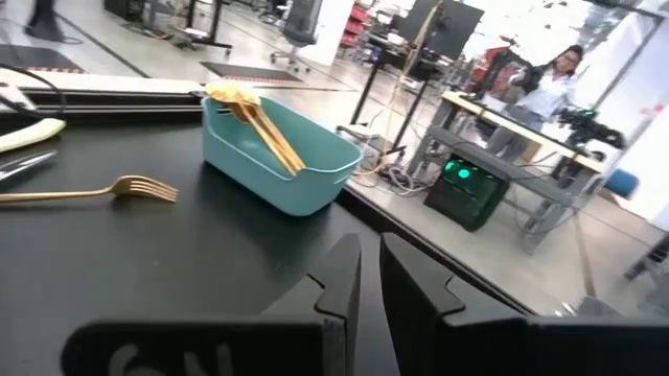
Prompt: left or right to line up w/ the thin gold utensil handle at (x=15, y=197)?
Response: left

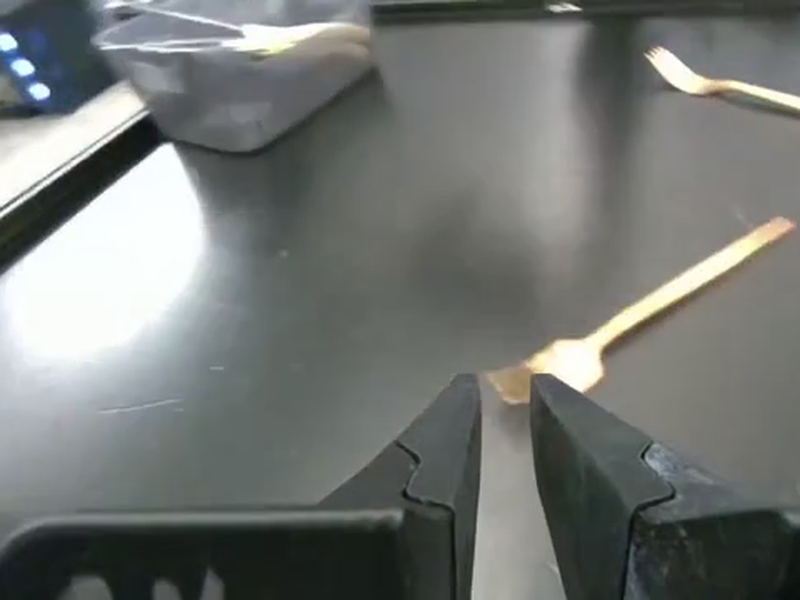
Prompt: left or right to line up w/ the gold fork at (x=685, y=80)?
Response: right

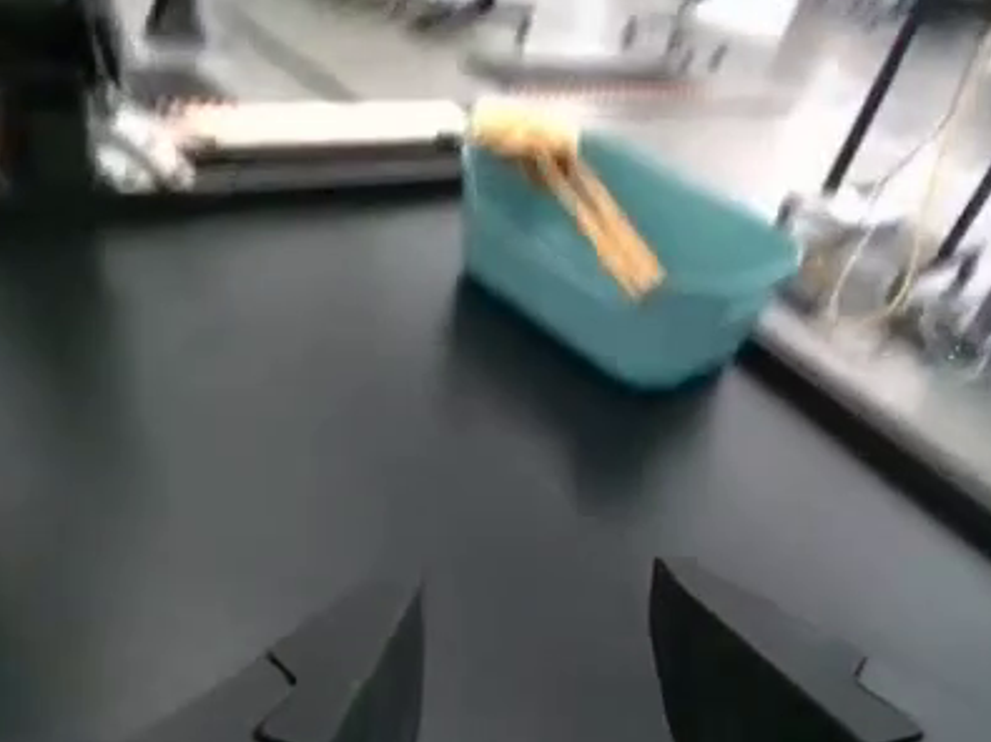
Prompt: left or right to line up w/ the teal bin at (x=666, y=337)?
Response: right

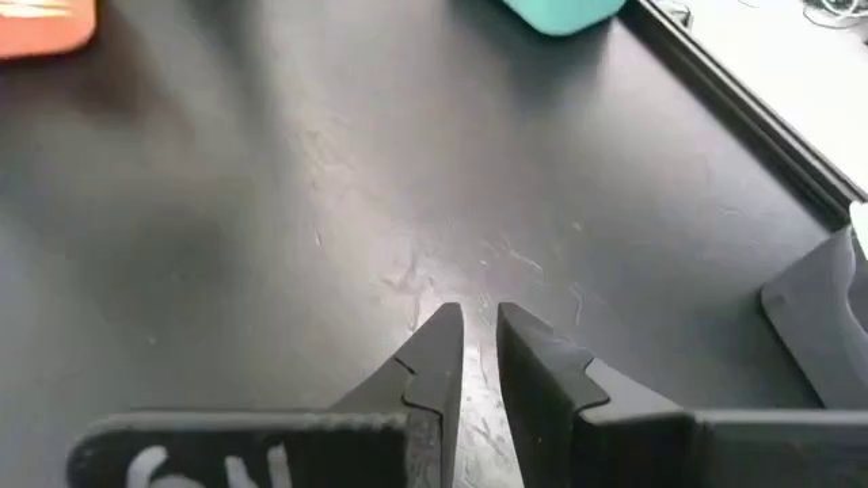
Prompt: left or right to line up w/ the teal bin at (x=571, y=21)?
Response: right

